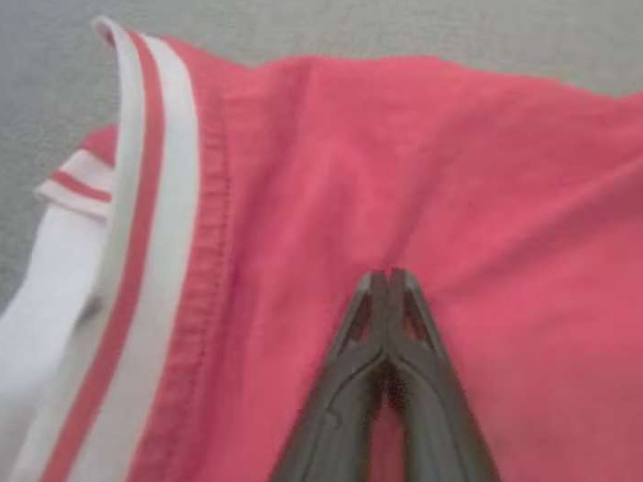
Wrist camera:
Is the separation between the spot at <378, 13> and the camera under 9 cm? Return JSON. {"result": false}
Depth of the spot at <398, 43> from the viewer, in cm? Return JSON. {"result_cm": 18.7}
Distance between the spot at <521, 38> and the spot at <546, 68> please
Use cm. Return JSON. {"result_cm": 2.5}
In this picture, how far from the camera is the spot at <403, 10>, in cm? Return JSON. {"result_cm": 20.6}
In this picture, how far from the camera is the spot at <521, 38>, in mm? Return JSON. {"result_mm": 189}
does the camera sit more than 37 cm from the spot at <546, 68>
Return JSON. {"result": false}
